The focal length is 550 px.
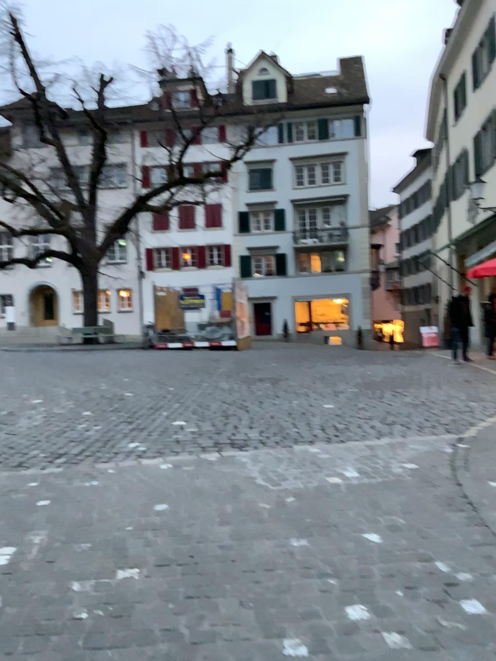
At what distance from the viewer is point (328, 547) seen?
3.01 m

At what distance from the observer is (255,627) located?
2260 mm

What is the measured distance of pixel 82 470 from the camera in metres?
4.46

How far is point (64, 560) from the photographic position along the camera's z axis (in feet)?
9.52

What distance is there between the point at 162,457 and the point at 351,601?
2.60 metres

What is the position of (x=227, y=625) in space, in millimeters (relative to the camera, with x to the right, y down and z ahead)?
(-81, 1244, 2277)

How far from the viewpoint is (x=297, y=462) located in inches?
180

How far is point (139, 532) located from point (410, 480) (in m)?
2.01

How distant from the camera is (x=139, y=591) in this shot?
8.42 feet

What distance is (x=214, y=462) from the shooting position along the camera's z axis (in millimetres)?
4629

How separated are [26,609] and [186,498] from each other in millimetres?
1477

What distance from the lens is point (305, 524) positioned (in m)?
3.33

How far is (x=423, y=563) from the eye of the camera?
9.26ft

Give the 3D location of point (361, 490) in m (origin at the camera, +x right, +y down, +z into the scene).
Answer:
(0.81, 1.18, 3.90)

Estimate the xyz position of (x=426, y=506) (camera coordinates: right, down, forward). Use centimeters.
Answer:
(116, 119, 358)
